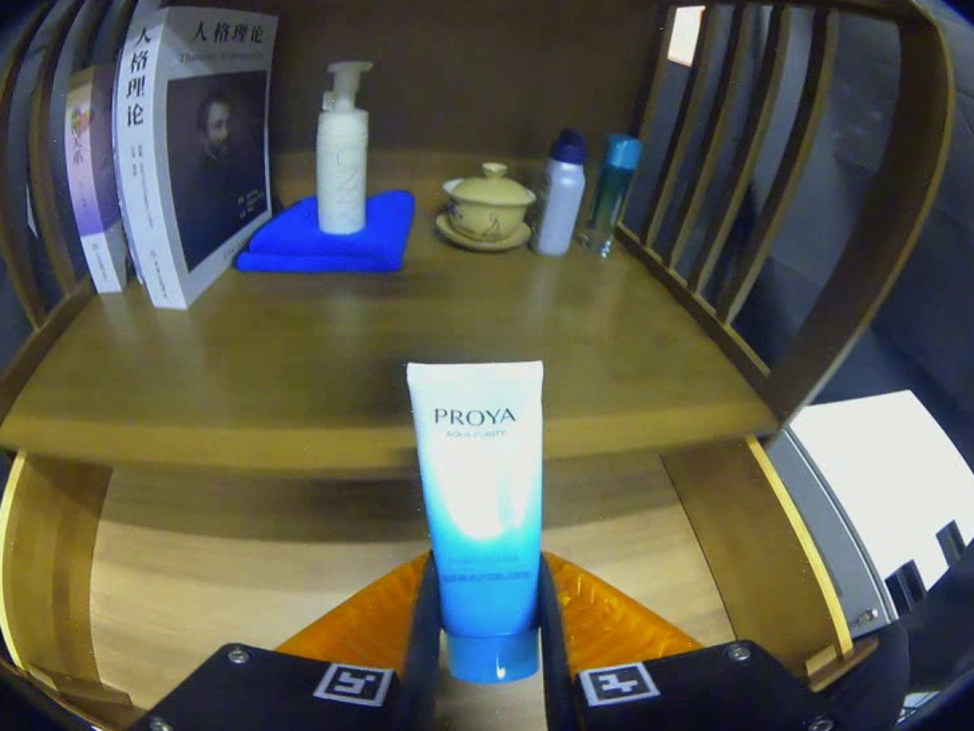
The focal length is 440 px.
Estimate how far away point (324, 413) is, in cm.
21.3
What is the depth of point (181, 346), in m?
0.23
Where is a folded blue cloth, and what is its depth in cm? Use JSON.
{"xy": [331, 248], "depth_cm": 31.2}
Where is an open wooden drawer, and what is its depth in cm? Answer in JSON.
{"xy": [181, 572], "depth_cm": 21.8}
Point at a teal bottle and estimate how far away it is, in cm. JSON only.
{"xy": [613, 194], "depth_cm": 36.9}
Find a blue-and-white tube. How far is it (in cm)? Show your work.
Location: (478, 492)
Opposite edges: (428, 522), (542, 522)
Size in pixels = 542 - 428 = 114 px
Actual size ~ 3.4 cm
Distance from the camera = focal length * actual size / size in pixels = 440 * 3.4 / 114 = 13.1 cm
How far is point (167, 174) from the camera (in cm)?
19.2
